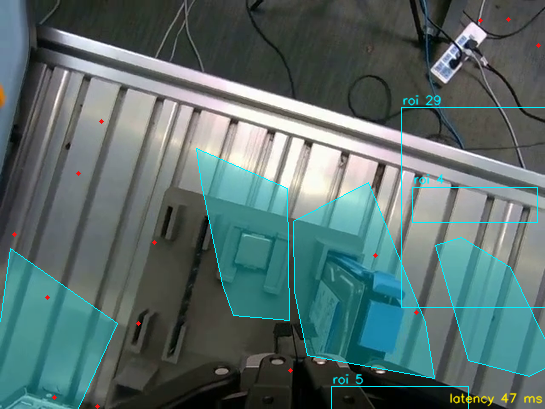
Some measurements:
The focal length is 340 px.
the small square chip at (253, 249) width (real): 0.03 m
